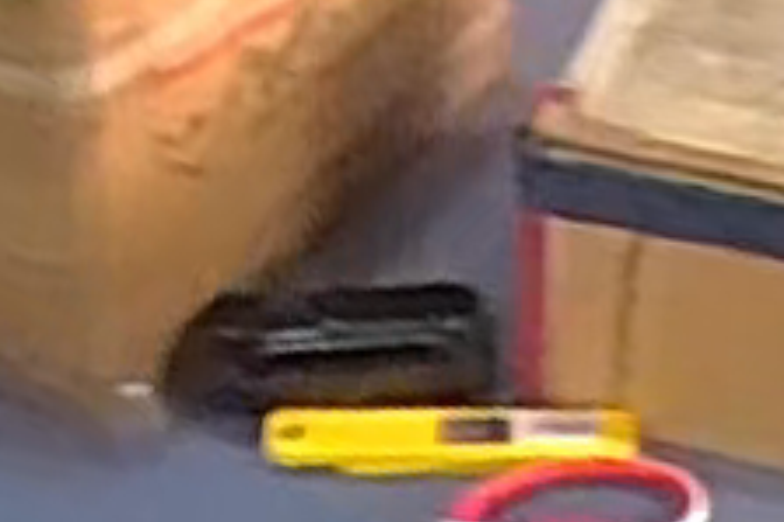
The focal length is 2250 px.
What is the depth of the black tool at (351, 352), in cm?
85.6
